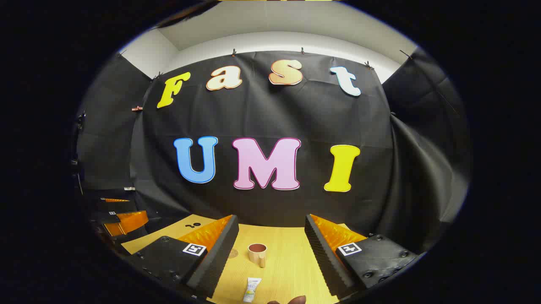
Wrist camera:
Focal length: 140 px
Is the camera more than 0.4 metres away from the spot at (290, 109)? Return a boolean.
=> true
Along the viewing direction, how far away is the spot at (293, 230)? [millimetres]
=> approx. 729 millimetres
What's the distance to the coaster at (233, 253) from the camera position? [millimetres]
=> approx. 478 millimetres
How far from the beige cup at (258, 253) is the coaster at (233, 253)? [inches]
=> approx. 6.9 inches
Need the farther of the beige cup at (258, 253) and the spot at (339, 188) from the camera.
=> the spot at (339, 188)
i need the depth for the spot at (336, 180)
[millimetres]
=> approx. 694 millimetres
